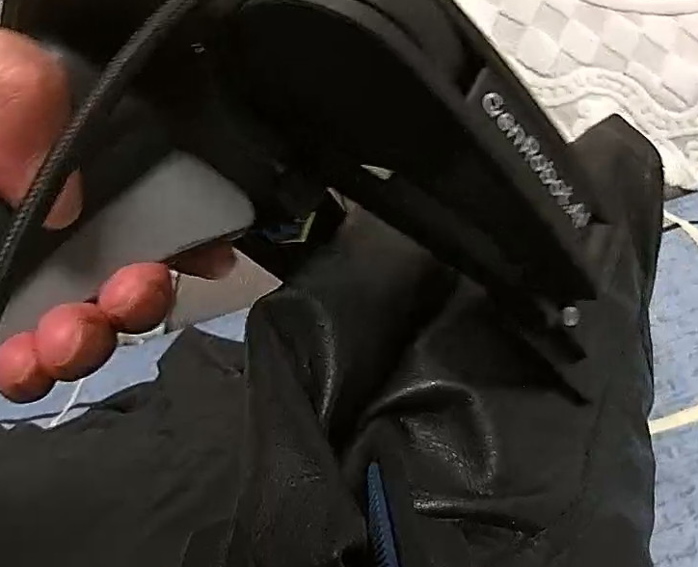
(1) Could you estimate how far the point at (x=501, y=234) is from the camera?
Solution: around 4.0 in
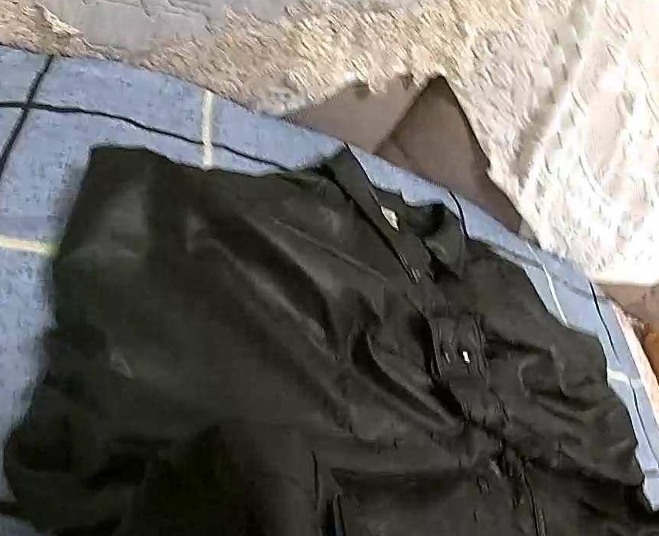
(2) Could you estimate how far the point at (x=653, y=428) is from the camera?
Solution: around 23.4 in
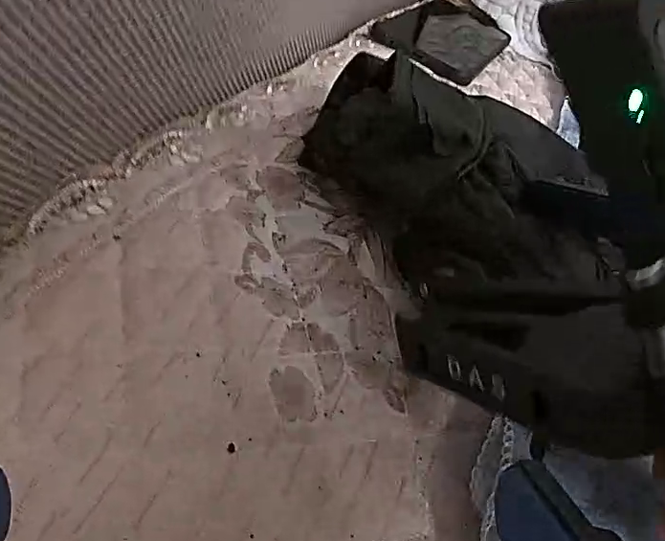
(3) Could you estimate how far the point at (x=130, y=288) is from the camera?
Solution: around 6.8 in
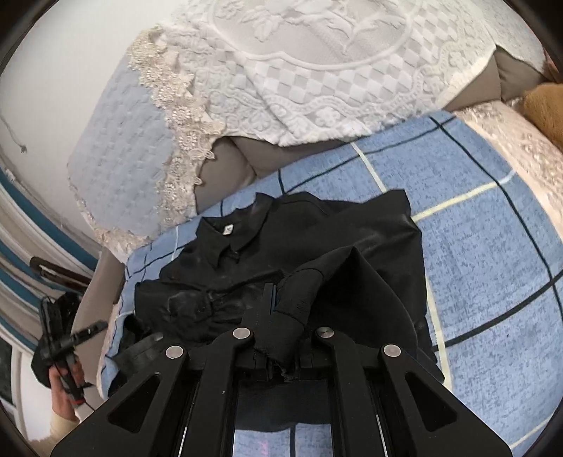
(4) Could you estimate how far the point at (x=214, y=88) is from the camera?
Solution: around 14.2 in
